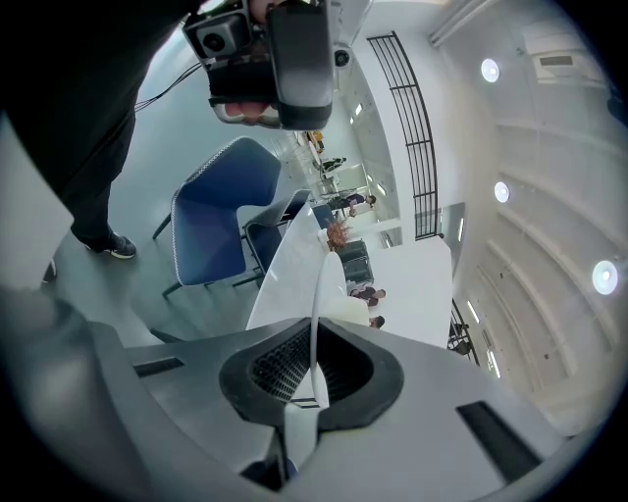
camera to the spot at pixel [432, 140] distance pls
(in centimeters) approx. 290 cm
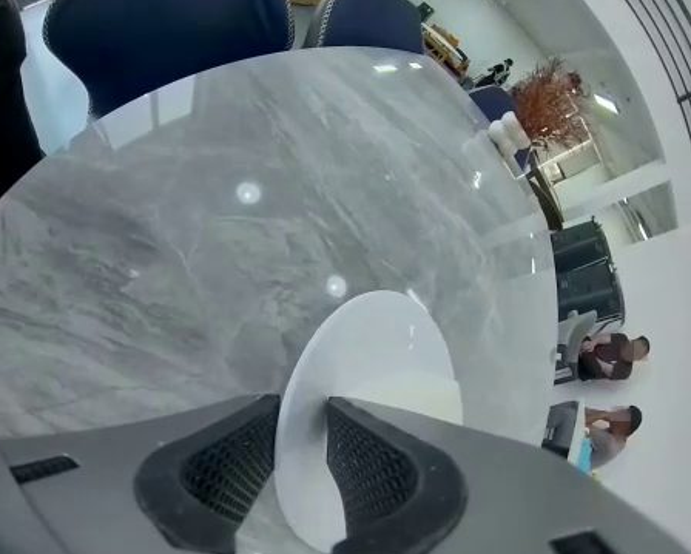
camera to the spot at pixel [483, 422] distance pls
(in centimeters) approx. 22 cm
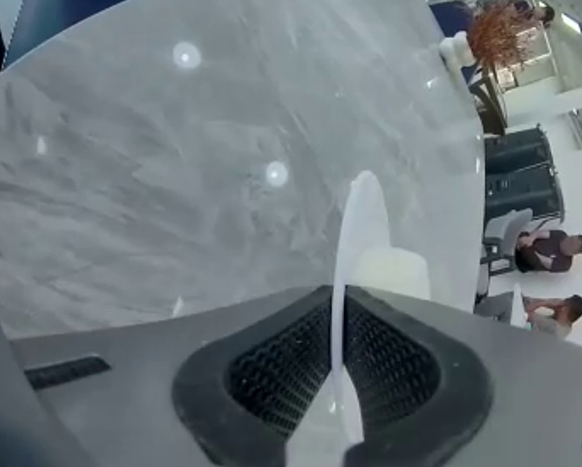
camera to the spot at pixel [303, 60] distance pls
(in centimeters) approx. 23 cm
